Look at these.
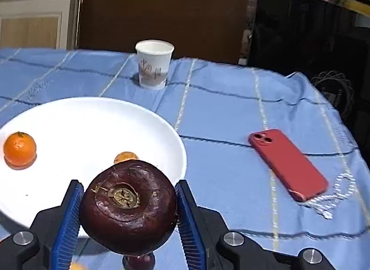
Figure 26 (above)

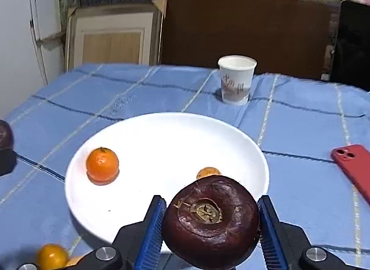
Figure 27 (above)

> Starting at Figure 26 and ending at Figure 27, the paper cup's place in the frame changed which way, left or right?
right
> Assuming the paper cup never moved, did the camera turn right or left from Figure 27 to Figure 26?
right
